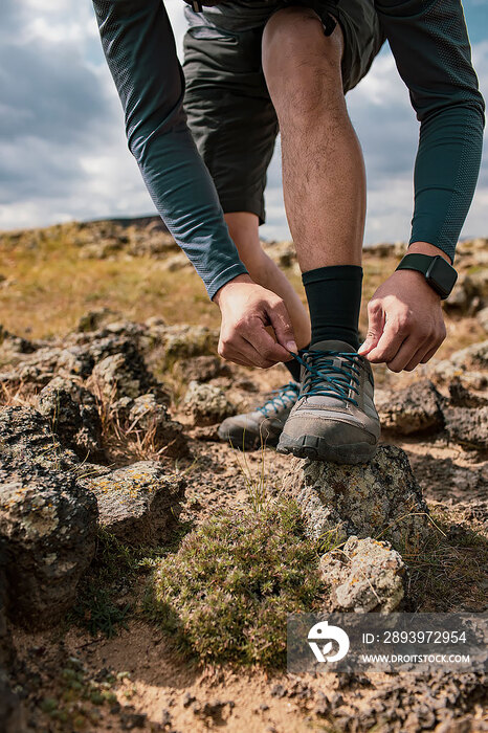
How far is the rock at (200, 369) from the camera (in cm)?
373.4
